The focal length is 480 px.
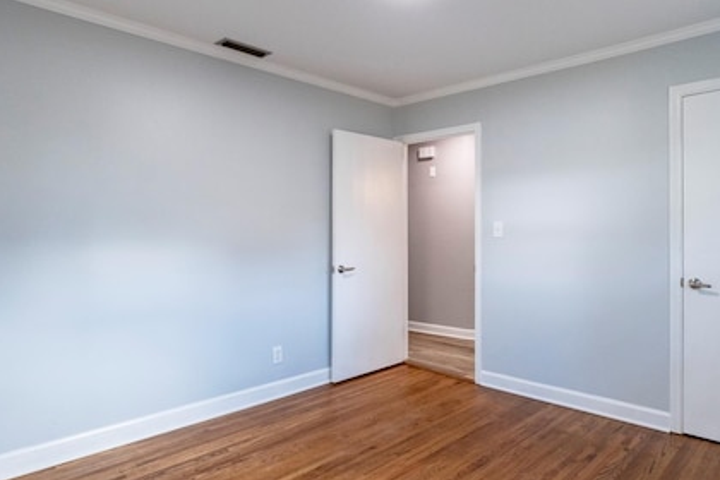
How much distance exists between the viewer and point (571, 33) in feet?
9.52

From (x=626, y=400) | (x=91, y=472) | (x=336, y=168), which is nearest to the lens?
(x=91, y=472)

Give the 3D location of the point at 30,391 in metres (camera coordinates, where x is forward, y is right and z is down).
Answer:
(2.58, -1.70, 0.78)

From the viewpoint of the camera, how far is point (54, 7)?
2.61 m

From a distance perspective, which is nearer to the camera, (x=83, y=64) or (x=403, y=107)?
(x=83, y=64)

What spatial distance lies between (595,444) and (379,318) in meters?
2.01

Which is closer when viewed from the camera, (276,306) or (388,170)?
(276,306)

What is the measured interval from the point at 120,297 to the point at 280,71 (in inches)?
76.6

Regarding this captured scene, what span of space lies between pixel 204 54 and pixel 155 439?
2.46 metres

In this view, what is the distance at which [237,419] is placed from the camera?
3.28 meters

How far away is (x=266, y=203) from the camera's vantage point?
3.60 meters

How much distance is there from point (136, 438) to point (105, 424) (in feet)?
0.67

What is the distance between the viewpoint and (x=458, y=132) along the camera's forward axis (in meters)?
4.04

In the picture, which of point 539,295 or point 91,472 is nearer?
point 91,472

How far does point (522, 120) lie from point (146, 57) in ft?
8.70

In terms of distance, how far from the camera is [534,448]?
279 cm

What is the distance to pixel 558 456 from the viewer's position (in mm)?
2676

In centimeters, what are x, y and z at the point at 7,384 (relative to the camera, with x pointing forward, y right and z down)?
(251, -177, 73)

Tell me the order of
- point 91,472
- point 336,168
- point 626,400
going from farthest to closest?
1. point 336,168
2. point 626,400
3. point 91,472

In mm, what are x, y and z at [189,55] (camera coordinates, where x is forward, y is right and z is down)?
(3158, -1107, -1208)

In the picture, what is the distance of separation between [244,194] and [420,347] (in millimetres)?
2711

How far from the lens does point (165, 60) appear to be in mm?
3053

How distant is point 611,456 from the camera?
2659 mm
